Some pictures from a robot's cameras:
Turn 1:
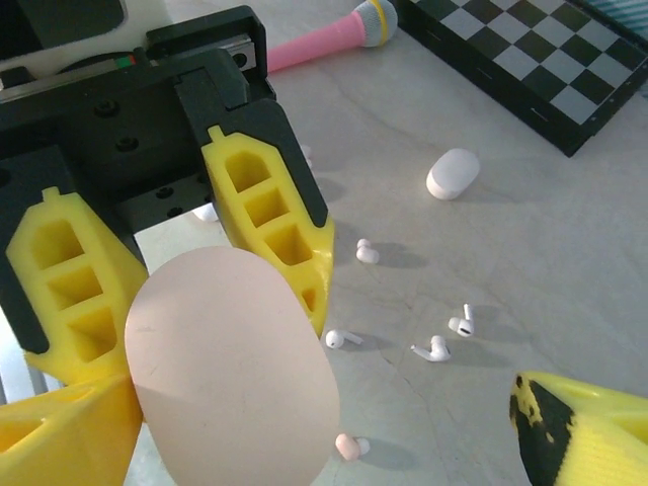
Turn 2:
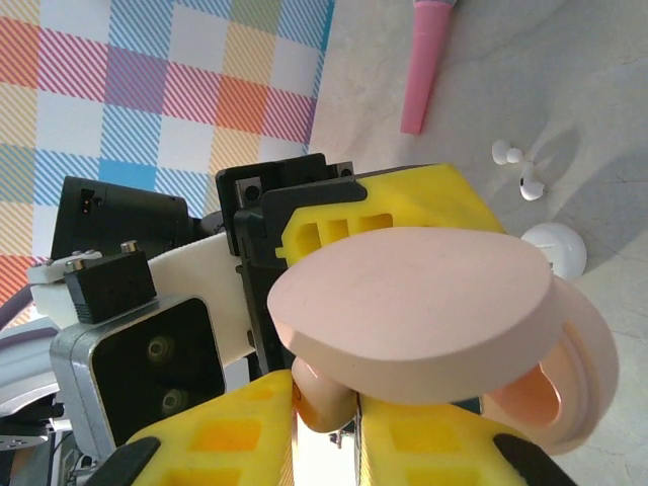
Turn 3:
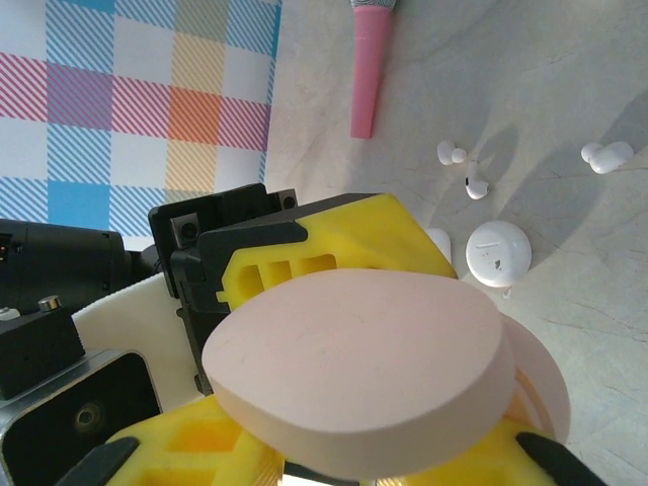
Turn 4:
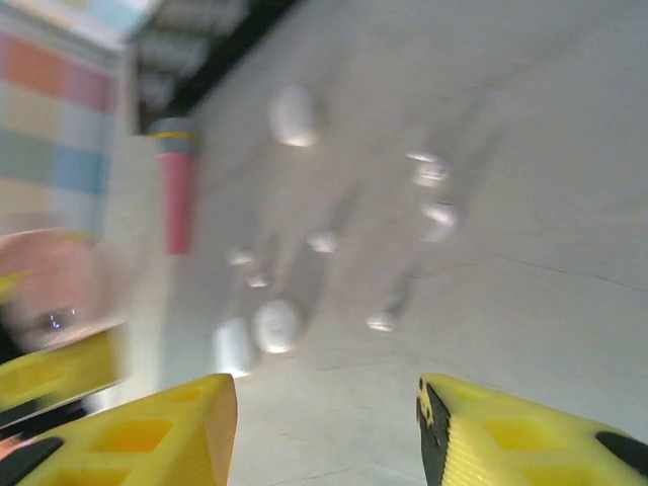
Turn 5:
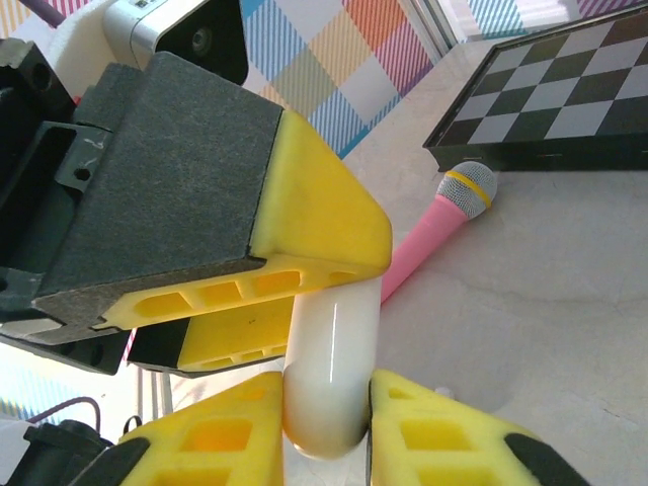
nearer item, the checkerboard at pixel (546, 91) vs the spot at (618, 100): spot at (618, 100)
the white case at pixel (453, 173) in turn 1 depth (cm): 40.3
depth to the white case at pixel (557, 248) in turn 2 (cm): 27.8
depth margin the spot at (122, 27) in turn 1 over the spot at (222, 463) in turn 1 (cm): 2.7
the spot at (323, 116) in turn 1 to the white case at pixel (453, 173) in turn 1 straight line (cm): 15.7
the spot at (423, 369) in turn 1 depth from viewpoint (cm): 35.1
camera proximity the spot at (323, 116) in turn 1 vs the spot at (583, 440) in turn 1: spot at (583, 440) in turn 1
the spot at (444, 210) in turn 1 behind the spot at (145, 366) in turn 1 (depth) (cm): 33.1
